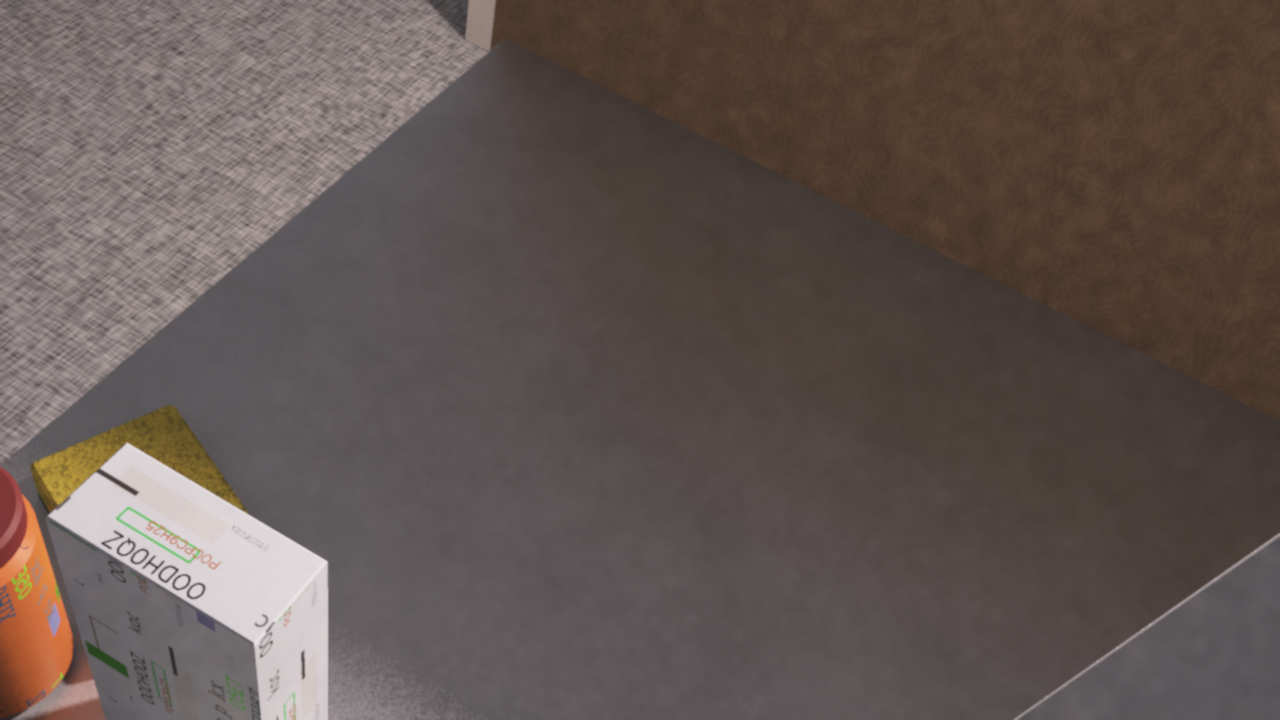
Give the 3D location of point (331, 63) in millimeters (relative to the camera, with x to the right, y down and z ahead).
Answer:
(-562, -540, 2363)

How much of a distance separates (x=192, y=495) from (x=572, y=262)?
1.302ft

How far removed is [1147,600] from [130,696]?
53.0cm

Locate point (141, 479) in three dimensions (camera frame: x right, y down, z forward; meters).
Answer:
(-0.174, 0.042, 0.452)

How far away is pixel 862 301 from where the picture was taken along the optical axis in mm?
840

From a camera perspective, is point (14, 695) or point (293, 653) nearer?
point (293, 653)

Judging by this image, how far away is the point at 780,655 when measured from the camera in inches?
26.05

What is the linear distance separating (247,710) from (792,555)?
1.076 ft

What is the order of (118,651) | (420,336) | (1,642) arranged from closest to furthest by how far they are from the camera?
1. (118,651)
2. (1,642)
3. (420,336)

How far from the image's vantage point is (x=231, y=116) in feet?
7.300

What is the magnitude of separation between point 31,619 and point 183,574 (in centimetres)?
14.4

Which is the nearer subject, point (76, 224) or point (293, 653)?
point (293, 653)

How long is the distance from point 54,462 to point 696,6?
1.589 feet

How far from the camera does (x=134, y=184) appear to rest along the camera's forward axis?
6.831 ft

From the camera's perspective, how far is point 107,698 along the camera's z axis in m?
0.534

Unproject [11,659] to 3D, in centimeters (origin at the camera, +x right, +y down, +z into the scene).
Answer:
(-26.0, 12.4, 53.7)

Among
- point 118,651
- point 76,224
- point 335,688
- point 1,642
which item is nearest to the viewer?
point 118,651

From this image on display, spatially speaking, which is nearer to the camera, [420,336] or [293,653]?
[293,653]

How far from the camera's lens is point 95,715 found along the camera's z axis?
0.580m

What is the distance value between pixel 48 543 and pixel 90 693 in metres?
0.085

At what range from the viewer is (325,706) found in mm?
526

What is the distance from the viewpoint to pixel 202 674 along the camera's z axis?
0.461 meters

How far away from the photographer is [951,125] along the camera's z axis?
819mm
